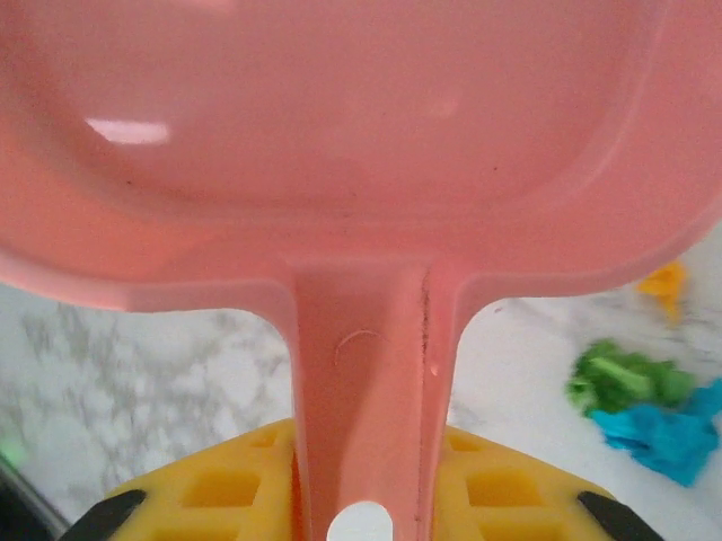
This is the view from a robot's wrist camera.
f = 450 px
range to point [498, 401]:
29.4 cm.
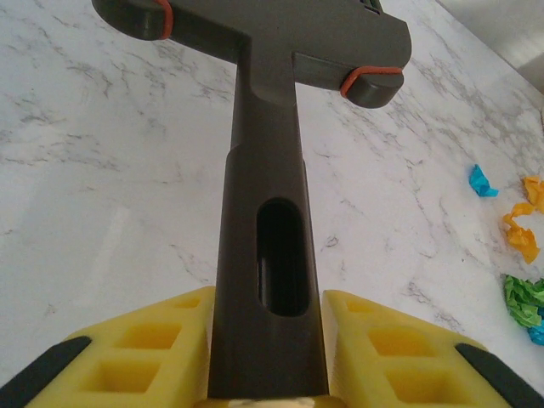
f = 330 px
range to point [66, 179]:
17.1 cm.
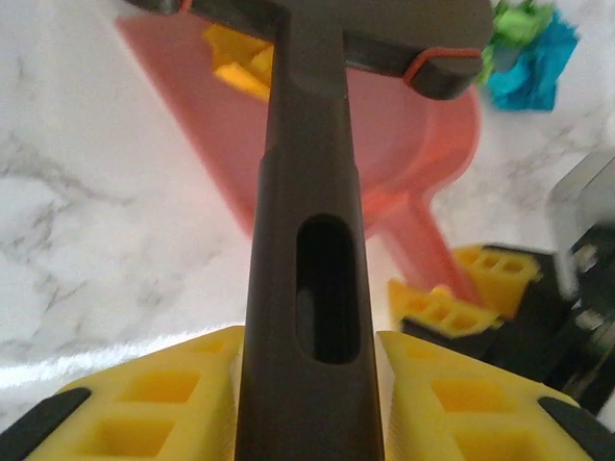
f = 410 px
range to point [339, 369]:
6.9 cm.
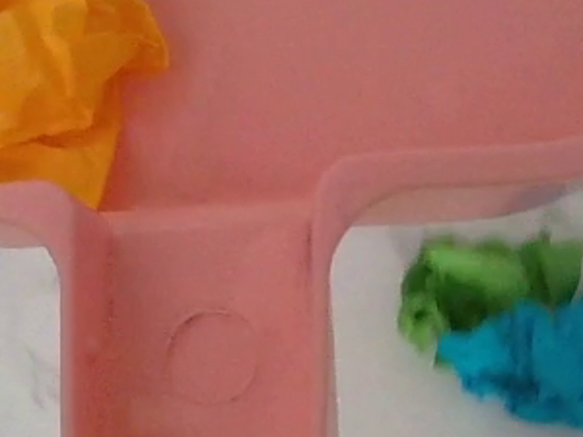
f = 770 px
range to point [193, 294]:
7.8 cm.
